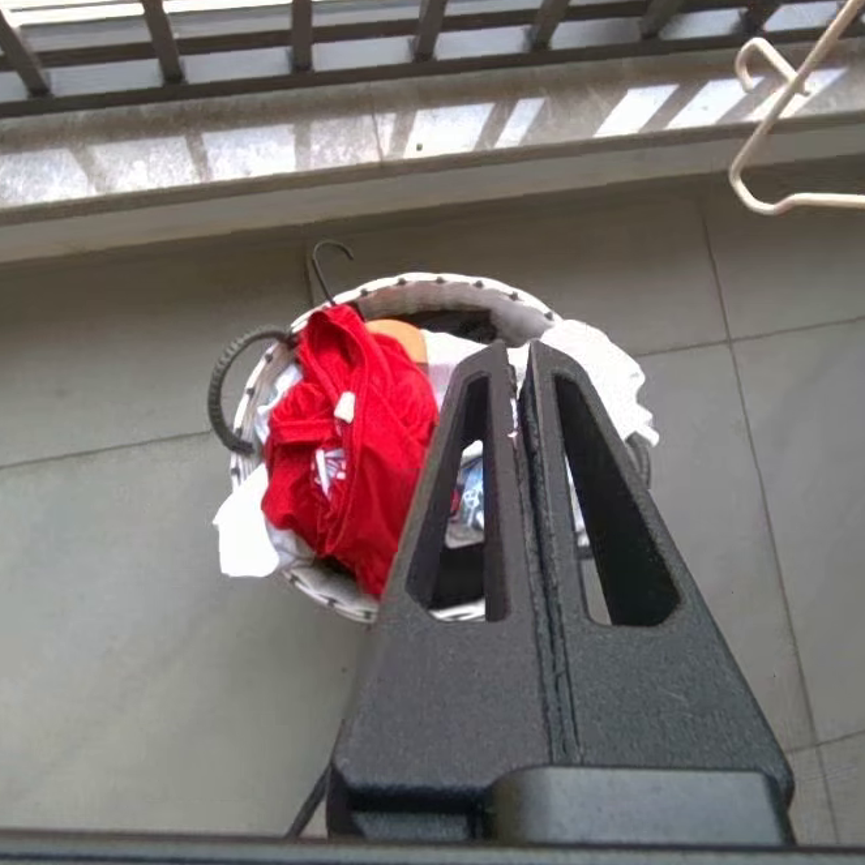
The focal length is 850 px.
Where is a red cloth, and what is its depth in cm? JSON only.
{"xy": [355, 360], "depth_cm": 82.6}
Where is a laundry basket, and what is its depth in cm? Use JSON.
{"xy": [419, 295], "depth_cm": 91.9}
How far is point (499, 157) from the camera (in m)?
1.021
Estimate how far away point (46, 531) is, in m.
1.136
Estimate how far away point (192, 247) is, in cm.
120.0
